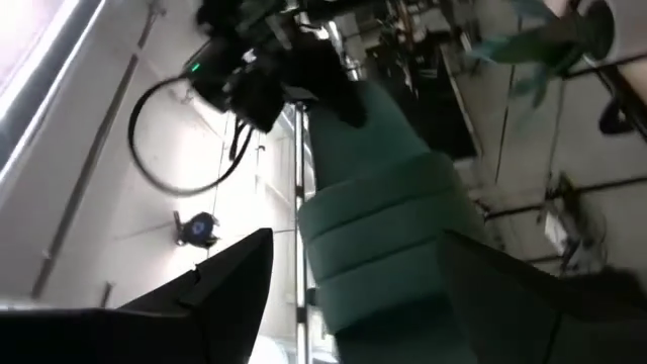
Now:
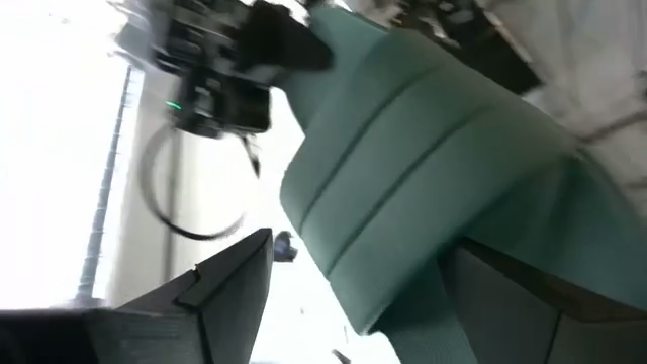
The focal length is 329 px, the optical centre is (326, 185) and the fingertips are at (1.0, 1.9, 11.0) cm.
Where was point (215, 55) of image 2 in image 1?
[268, 52]
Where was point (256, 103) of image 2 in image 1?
[269, 104]
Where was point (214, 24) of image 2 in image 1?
[279, 32]
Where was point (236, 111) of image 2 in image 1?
[252, 102]
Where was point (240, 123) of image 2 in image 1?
[251, 114]
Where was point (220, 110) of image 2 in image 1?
[242, 94]
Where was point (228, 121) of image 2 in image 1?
[244, 108]
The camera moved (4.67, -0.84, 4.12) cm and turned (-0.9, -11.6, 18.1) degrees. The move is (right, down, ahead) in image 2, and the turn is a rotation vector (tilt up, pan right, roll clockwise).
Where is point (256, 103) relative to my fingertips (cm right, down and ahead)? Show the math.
In image 1: (269, 104)
Lens distortion: small
Without the rotation = (269, 104) rotated by (0.9, 11.6, -18.1) degrees = (312, 111)
Shift in x = 312 − 256 = 56 px
Pixels from centre = 312 − 326 = -14 px
Depth = (focal length × move right − pixels from centre × move ahead) / shift = (329 × 4.67 − (-14) × 4.12) / 56 = (1536.43 − (-57.68)) / 56 = 1594.11 / 56 = 28.5 cm
Right of the camera = (x − centre x) × depth / focal length = (256 − 326) × 28.5 / 329 = -6.1 cm
Down from the camera = (y − centre y) × depth / focal length = (103 − 185) × 28.5 / 329 = -7.1 cm
From the fingertips = (right, down, depth) − fingertips = (-6.1, -7.1, 28.5) − (1.0, 1.9, 11.0) = (-7.1, -9.0, 17.5) cm
Would closing now pinch that exact spot? no
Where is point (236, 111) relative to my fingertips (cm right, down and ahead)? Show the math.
In image 1: (252, 102)
Lens distortion: small
Without the rotation = (252, 102) rotated by (0.9, 11.6, -18.1) degrees = (297, 115)
Shift in x = 297 − 236 = 61 px
Pixels from centre = 297 − 326 = -29 px
Depth = (focal length × move right − pixels from centre × move ahead) / shift = (329 × 4.67 − (-29) × 4.12) / 61 = (1536.43 − (-119.48)) / 61 = 1655.91 / 61 = 27.1 cm
Right of the camera = (x − centre x) × depth / focal length = (236 − 326) × 27.1 / 329 = -7.4 cm
Down from the camera = (y − centre y) × depth / focal length = (111 − 185) × 27.1 / 329 = -6.1 cm
From the fingertips = (right, down, depth) − fingertips = (-7.4, -6.1, 27.1) − (1.0, 1.9, 11.0) = (-8.4, -8.0, 16.1) cm
Would closing now pinch that exact spot? no
